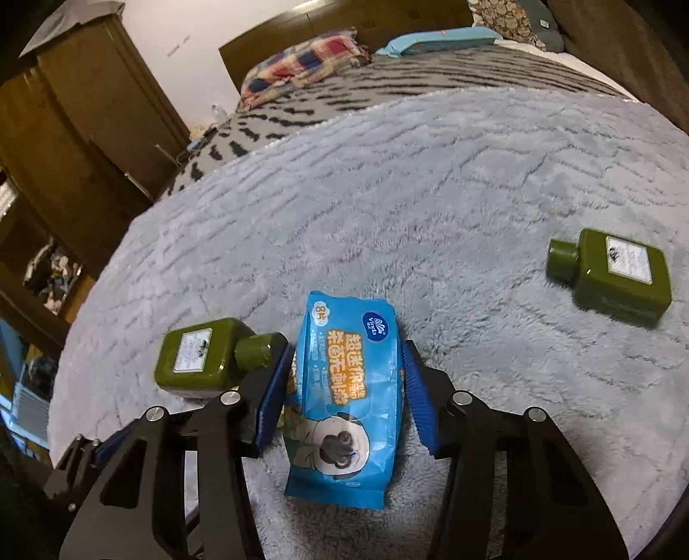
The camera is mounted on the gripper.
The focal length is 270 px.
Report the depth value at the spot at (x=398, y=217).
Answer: about 0.19 metres
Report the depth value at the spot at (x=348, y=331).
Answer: about 0.11 metres
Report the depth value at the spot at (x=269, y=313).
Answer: about 0.18 metres
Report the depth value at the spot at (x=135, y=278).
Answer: about 0.33 metres
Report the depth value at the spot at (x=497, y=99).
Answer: about 0.26 metres
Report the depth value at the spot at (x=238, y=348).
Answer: about 0.14 metres
